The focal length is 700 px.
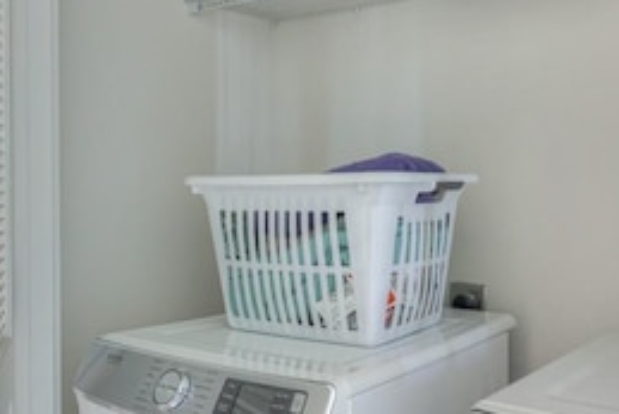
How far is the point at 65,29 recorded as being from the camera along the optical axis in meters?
1.70

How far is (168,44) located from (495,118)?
2.83ft

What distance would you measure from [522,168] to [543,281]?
27cm

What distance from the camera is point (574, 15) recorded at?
151 centimetres

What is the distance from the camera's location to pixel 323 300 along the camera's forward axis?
136 cm

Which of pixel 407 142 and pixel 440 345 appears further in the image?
pixel 407 142

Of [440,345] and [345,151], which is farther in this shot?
[345,151]

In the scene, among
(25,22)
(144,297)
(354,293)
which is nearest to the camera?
(354,293)

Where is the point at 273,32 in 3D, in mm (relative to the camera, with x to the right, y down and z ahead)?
(-91, -518, 2128)

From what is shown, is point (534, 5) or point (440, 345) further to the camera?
point (534, 5)

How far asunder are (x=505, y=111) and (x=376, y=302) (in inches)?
24.9

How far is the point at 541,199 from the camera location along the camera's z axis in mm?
1578

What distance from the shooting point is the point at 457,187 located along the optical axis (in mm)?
1463

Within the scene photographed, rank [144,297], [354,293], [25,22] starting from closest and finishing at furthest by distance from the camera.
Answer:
[354,293]
[25,22]
[144,297]

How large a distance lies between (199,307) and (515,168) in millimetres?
919

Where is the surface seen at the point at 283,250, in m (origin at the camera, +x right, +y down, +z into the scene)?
(-0.04, 0.09, 1.43)

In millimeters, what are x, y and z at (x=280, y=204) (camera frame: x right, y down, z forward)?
(-46, -5, 1419)

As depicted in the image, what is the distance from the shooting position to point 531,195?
1595mm

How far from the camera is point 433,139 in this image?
5.82ft

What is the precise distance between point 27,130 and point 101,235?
310 millimetres

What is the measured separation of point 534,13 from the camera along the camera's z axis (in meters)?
1.58

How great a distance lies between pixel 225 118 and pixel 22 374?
0.82 metres

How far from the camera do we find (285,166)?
2.10 m
